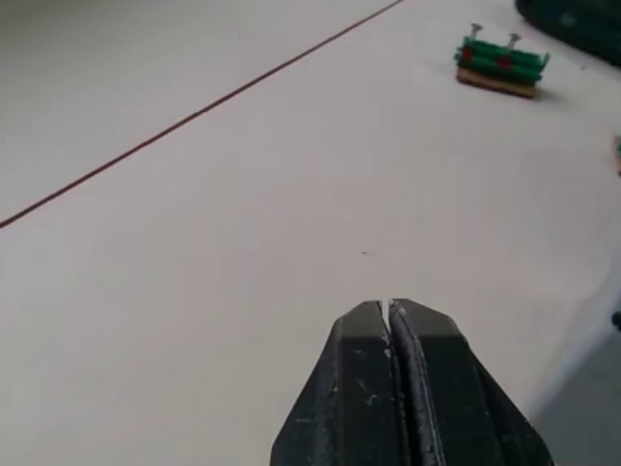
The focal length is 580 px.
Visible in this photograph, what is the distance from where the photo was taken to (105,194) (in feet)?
0.694

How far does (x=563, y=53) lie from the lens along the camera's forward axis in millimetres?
347

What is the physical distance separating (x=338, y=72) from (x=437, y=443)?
254mm

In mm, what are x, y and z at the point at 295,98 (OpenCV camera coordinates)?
(-6, -62, 272)

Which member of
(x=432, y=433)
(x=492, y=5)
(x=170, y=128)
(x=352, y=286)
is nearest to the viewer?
(x=432, y=433)

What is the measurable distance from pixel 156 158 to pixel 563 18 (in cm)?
25.8

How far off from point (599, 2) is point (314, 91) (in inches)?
7.27

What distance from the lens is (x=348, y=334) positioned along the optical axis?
7.8cm

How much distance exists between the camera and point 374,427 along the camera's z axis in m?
0.063

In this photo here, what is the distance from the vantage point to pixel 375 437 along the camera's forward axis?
0.062 metres

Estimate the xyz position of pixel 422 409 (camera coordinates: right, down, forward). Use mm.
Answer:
(13, 21, 66)

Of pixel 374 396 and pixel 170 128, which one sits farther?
pixel 170 128

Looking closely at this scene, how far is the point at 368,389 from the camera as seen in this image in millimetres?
68

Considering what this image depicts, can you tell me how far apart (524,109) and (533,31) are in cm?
9.4

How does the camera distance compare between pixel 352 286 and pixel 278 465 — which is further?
pixel 352 286

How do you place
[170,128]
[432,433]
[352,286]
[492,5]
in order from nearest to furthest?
1. [432,433]
2. [352,286]
3. [170,128]
4. [492,5]

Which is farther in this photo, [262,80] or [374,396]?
[262,80]

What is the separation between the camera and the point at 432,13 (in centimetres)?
35.5

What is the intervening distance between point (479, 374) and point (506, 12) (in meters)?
0.357

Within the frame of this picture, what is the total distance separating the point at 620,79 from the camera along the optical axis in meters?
0.336

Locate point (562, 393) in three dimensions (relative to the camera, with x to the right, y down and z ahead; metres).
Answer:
(0.065, 0.041, 0.142)

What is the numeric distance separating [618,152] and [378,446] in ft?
0.871

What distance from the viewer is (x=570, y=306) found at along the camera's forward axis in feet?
0.670
